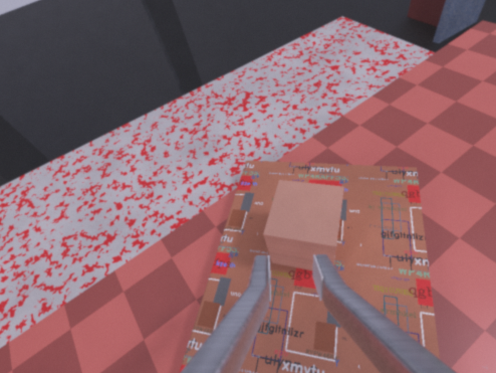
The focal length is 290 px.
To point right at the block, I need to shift 1.0 centimeters right and 0.0 centimeters up.
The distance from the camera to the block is 14.2 centimeters.
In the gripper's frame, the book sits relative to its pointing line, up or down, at 5.5 centimeters down.
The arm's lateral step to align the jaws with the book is 0.8 centimeters right.
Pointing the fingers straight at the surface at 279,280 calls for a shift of 0.0 centimeters left and 3.9 centimeters down.
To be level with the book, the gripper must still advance 2.5 centimeters.
